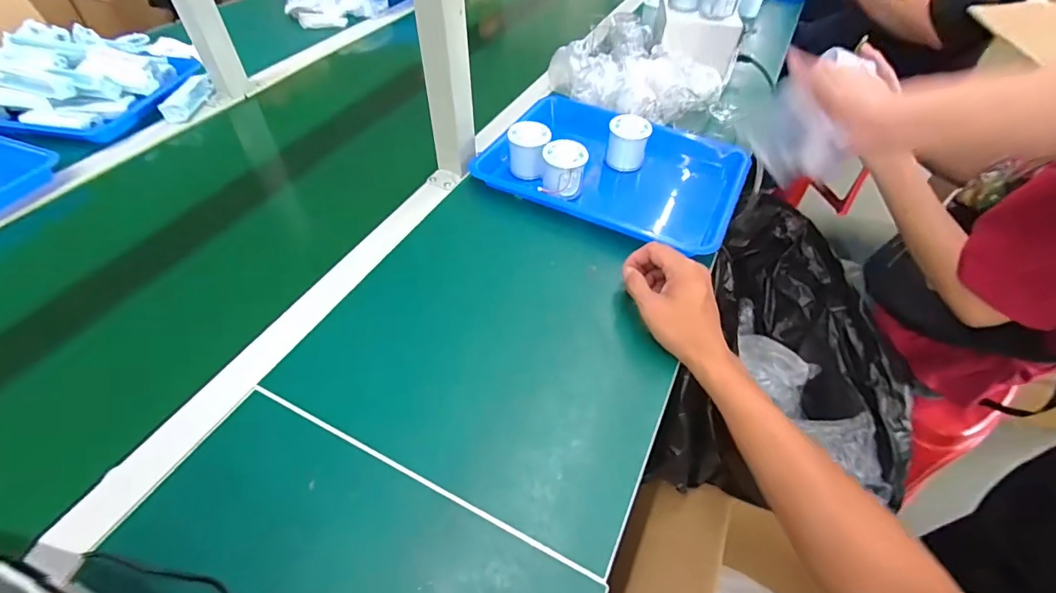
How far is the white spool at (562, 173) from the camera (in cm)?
60.1
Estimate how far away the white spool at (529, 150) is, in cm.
62.1
